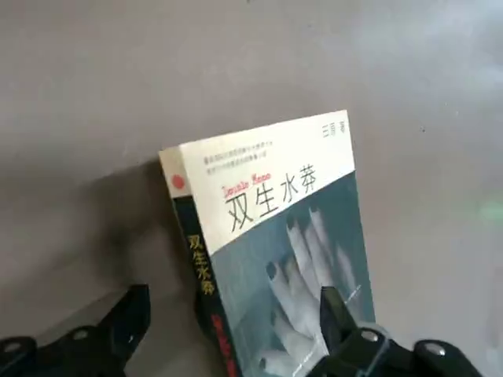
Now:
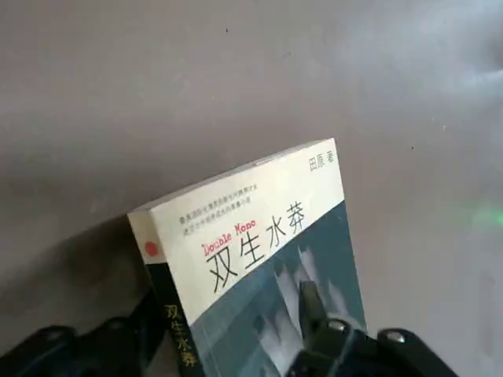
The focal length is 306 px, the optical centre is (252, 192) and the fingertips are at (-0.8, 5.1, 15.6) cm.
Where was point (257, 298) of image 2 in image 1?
[270, 246]
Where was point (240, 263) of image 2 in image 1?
[256, 210]
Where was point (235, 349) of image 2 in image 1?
[249, 287]
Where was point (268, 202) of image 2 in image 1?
[282, 159]
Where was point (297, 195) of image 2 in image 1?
[310, 158]
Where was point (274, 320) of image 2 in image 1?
[285, 269]
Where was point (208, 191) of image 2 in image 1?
[229, 139]
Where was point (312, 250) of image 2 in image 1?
[322, 212]
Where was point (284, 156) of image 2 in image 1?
[298, 121]
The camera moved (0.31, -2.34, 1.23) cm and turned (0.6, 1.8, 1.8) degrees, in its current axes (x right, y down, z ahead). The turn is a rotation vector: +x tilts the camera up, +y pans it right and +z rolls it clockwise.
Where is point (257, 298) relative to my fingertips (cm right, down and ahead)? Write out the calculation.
In image 1: (270, 246)
Lens distortion: small
With the camera's turn undone = (270, 246) rotated by (-0.6, -1.8, -1.8) degrees = (262, 249)
Disparity in y = 249 - 298 = -49 px
Pixels from centre = 249 - 192 = 57 px
Depth = (focal length * move down - pixels from centre * move ahead) / disparity = (306 * (-2.34) - 57 * 1.23) / (-49) = (-716.04 - 70.11) / (-49) = -786.15 / (-49) = 16.0 cm
Right of the camera = (x - centre x) * depth / focal length = (257 - 252) * 16.0 / 306 = 0.3 cm
Down from the camera = (y - centre y) * depth / focal length = (298 - 192) * 16.0 / 306 = 5.5 cm
From the fingertips = (right, down, depth) - fingertips = (0.3, 5.5, 16.0) - (-0.8, 5.1, 15.6) = (1.1, 0.4, 0.4) cm
If I closed now, would that point be between the fingertips? yes
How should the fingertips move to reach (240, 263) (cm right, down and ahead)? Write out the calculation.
In image 1: (256, 210)
Lens distortion: small
With the camera's turn undone = (256, 210) rotated by (-0.6, -1.8, -1.8) degrees = (247, 213)
Disparity in y = 213 - 263 = -50 px
Pixels from centre = 213 - 192 = 21 px
Depth = (focal length * move down - pixels from centre * move ahead) / disparity = (306 * (-2.34) - 21 * 1.23) / (-50) = (-716.04 - 25.83) / (-50) = -741.87 / (-50) = 14.8 cm
Right of the camera = (x - centre x) * depth / focal length = (240 - 252) * 14.8 / 306 = -0.6 cm
Down from the camera = (y - centre y) * depth / focal length = (263 - 192) * 14.8 / 306 = 3.4 cm
From the fingertips = (right, down, depth) - fingertips = (-0.6, 3.4, 14.8) - (-0.8, 5.1, 15.6) = (0.2, -1.7, -0.8) cm
If I closed now, would that point be between the fingertips? maybe
